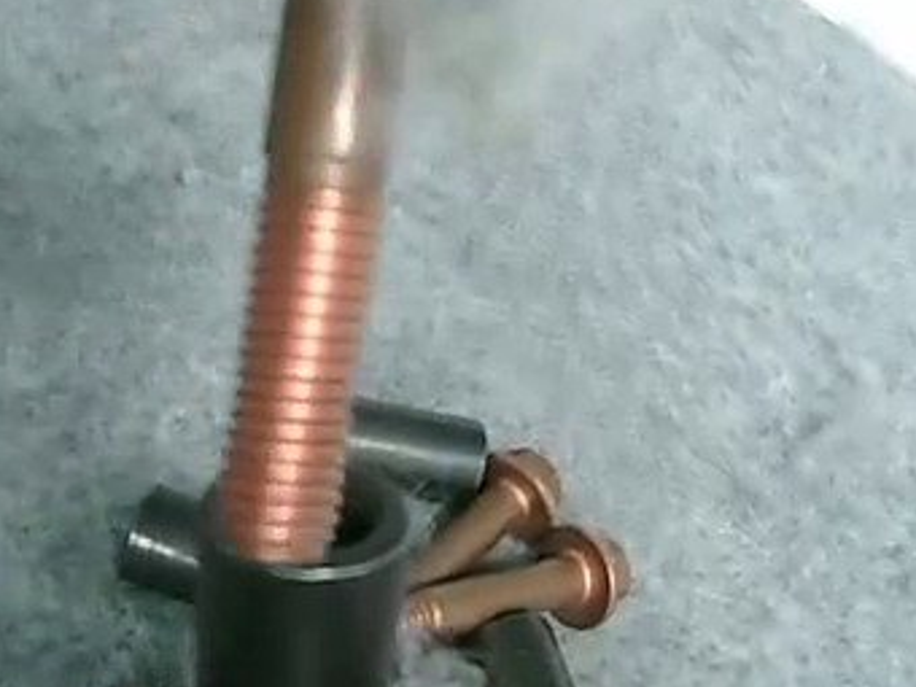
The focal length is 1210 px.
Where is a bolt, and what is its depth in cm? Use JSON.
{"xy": [311, 257], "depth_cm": 10.3}
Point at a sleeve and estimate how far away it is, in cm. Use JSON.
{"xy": [284, 664], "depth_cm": 10.9}
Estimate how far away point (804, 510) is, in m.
0.265
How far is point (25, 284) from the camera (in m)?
0.233
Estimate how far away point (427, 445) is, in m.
0.221
